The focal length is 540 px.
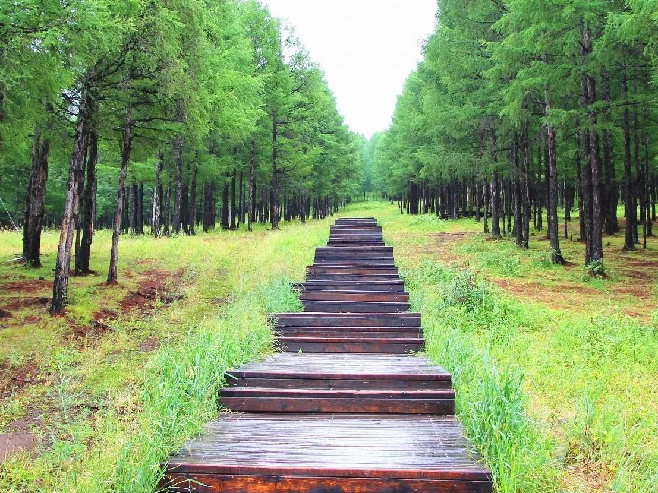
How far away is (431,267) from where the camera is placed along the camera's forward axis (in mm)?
13644

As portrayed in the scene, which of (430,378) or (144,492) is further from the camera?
(430,378)

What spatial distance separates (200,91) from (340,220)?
10519 mm

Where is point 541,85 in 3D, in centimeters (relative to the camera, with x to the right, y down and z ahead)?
(610, -464, 1498)

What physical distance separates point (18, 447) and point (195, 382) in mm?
2352

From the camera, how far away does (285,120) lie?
32.6 m

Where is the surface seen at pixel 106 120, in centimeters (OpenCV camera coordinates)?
(-635, -364, 1541)

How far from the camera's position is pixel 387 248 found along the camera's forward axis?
14861mm

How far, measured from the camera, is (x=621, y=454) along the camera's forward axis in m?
4.81

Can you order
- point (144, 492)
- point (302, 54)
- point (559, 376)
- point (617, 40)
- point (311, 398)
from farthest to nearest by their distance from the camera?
point (302, 54), point (617, 40), point (559, 376), point (311, 398), point (144, 492)

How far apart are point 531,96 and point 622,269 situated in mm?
6185

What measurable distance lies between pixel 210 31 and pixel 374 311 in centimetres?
1022

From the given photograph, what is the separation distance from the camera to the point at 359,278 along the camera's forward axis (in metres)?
10.9

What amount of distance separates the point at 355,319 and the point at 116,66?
29.8 ft

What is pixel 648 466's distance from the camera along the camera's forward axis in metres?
4.59

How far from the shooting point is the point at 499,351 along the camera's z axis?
287 inches

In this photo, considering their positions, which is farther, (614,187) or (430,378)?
(614,187)

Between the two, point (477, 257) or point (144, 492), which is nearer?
point (144, 492)

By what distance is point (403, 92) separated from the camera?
152 ft

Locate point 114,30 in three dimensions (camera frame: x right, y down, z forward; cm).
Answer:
(-422, -429, 1047)

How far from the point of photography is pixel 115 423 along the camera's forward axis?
6.22 m

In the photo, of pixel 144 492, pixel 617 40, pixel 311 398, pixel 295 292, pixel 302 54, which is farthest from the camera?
pixel 302 54

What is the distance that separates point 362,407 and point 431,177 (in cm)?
2882
